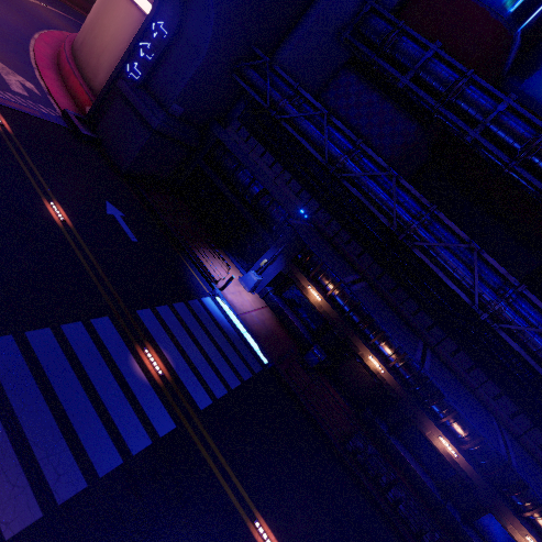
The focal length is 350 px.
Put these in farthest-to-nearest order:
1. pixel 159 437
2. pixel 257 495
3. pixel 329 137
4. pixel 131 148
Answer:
pixel 131 148 > pixel 329 137 > pixel 257 495 > pixel 159 437

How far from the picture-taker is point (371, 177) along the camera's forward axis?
733 inches

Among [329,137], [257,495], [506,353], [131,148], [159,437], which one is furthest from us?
[131,148]

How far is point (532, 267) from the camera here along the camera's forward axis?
25487 millimetres

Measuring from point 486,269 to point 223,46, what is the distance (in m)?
18.2

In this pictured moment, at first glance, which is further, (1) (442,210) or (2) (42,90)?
(1) (442,210)

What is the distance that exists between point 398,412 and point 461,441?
10.2 ft

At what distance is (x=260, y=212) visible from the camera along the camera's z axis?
22.5m

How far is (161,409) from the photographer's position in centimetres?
1164

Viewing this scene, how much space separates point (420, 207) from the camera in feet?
59.0

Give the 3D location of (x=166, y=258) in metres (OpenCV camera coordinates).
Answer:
(-5.42, -0.69, 18.15)

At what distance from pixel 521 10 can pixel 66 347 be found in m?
28.4

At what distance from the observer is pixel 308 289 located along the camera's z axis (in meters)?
20.8

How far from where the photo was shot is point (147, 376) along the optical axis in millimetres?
12174

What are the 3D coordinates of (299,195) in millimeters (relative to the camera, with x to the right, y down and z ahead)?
(1701, -4625, 20891)

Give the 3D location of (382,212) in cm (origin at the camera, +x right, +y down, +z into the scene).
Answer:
(598, -321, 1889)

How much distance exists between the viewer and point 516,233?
25692 mm

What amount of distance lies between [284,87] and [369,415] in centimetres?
1949

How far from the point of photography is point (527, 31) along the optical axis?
21.6 m

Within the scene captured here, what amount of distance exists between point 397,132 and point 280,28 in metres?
9.63

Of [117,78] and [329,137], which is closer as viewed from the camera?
[329,137]

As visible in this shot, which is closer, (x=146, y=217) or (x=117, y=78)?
(x=146, y=217)

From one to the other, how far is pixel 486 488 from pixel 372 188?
50.6 feet
